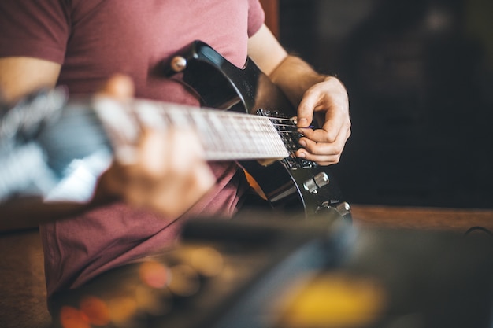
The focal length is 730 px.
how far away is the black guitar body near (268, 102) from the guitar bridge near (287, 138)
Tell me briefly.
Roughly 6.8 cm.

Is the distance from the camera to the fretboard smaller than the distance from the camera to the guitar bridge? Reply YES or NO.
YES

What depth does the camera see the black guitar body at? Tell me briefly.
The camera is 105.0 cm from the black guitar body.

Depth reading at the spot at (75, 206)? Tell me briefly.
Somewhere near 69.5 cm.

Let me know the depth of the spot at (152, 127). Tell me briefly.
68.7 cm.

